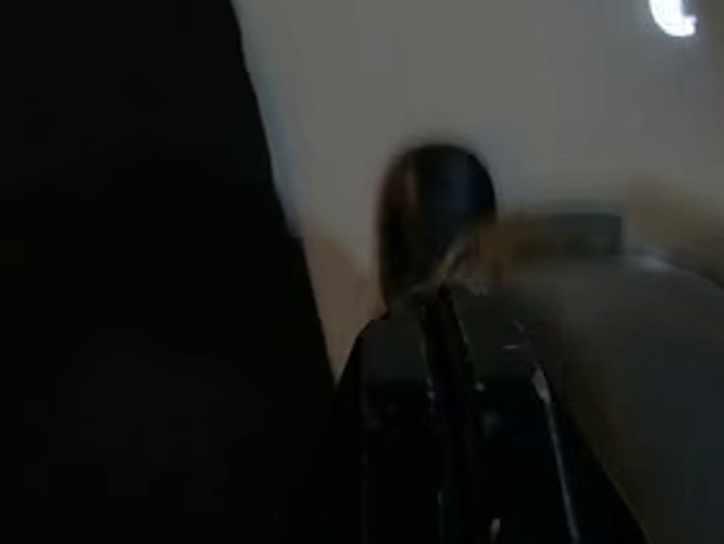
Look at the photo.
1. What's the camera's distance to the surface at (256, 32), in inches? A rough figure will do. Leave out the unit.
22
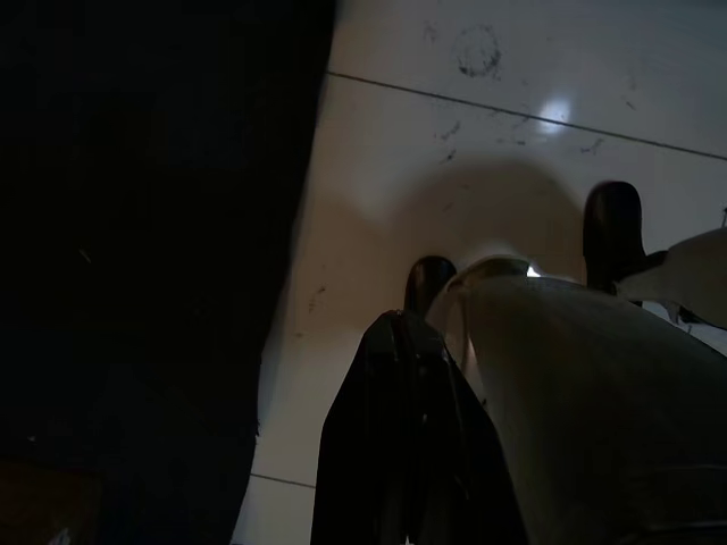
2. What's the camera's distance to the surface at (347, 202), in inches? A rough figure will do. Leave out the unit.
22
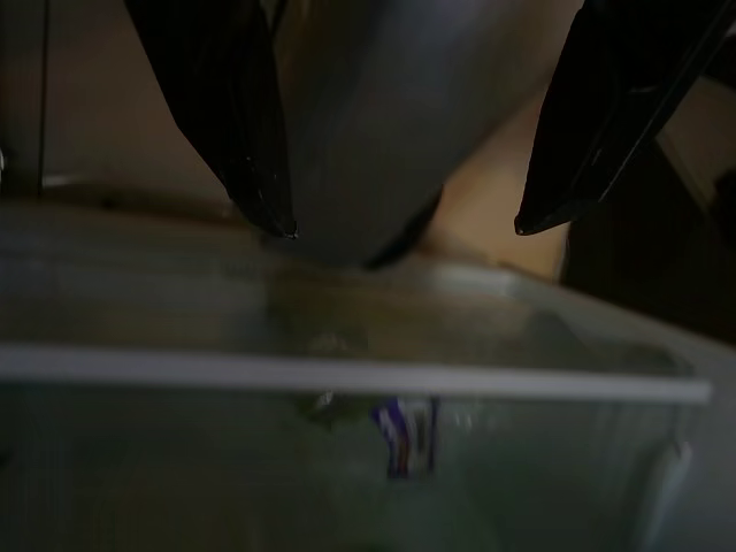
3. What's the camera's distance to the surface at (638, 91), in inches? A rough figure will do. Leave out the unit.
3
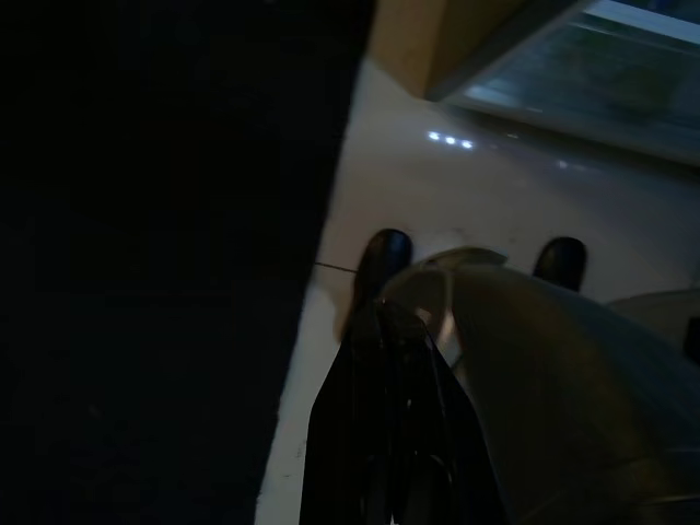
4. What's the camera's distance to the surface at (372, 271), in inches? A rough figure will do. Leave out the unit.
23
